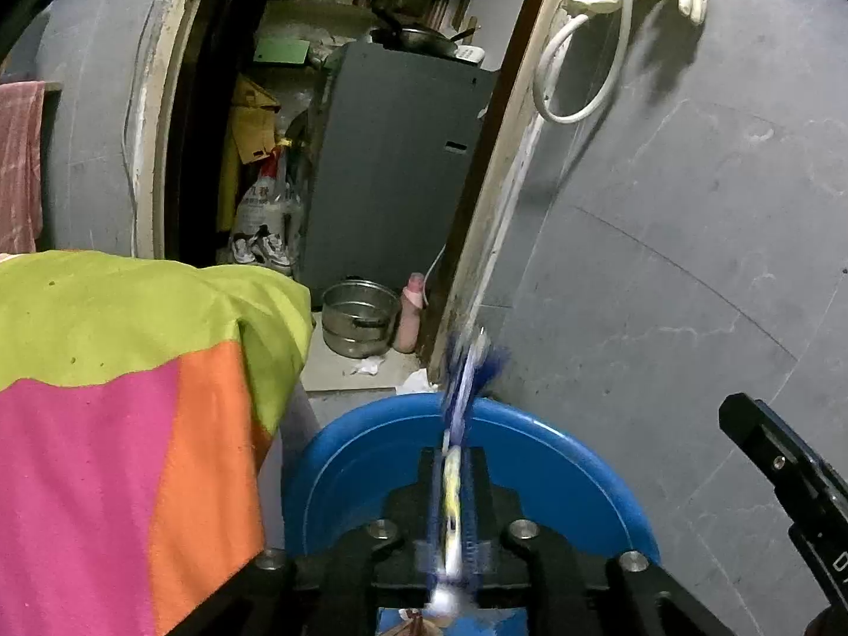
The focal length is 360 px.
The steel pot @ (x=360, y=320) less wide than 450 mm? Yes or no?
yes

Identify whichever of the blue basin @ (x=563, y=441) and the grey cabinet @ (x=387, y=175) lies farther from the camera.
grey cabinet

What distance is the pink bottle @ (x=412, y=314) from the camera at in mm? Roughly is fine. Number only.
1002

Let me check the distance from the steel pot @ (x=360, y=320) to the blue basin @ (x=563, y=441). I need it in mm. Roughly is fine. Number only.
713

